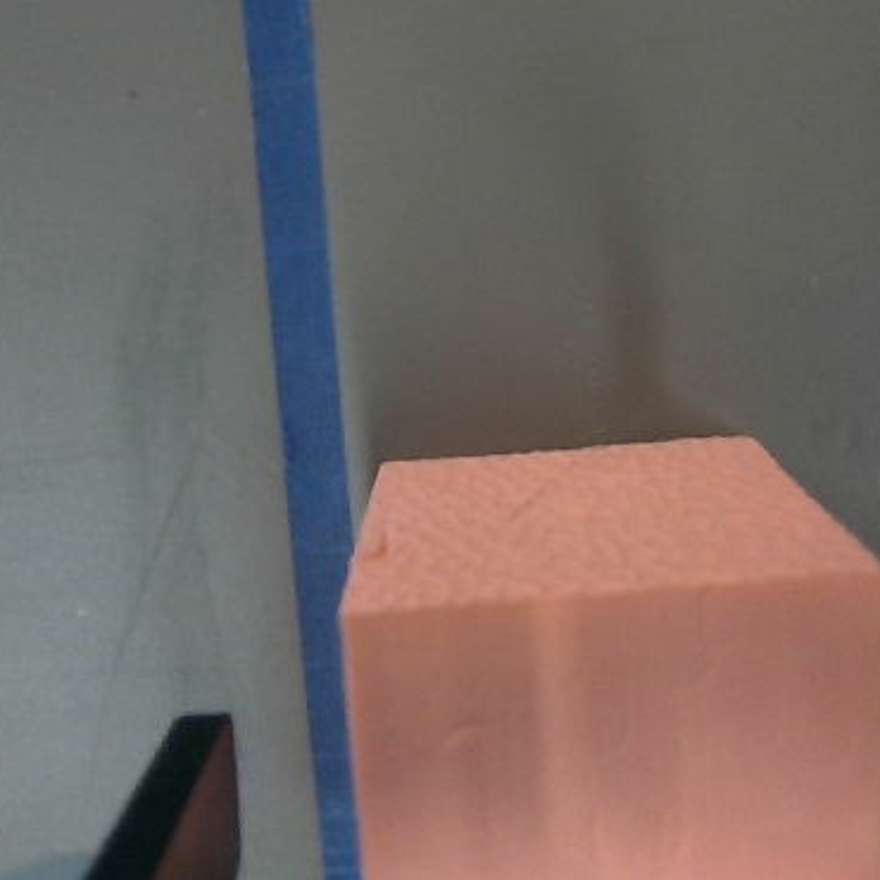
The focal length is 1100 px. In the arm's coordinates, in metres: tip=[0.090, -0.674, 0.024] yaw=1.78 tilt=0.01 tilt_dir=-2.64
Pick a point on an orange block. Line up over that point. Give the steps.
Orange block: at (617, 648)
Going straight down, the gripper lands at: (566, 738)
Offset right in the image ≈ 0.003 m
Offset up in the image ≈ 0.028 m
Image right, in the arm's axes = (cos(yaw), sin(yaw)) = (cos(1.78), sin(1.78)) = (-0.208, 0.978)
Image up, in the arm's axes = (-sin(yaw), cos(yaw)) = (-0.978, -0.208)
Move = offset right × image right + offset up × image up = 0.003 × (-0.208, 0.978) + 0.028 × (-0.978, -0.208) = (-0.028, -0.003) m
Target = tip + move = (0.090, -0.674) + (-0.028, -0.003) = (0.062, -0.677) m
Distance to move = √((-0.028)² + (-0.003)²) = 0.028 m
Lined up to begin with (within 0.02 m)? 0.028 ≥ 0.02, so no
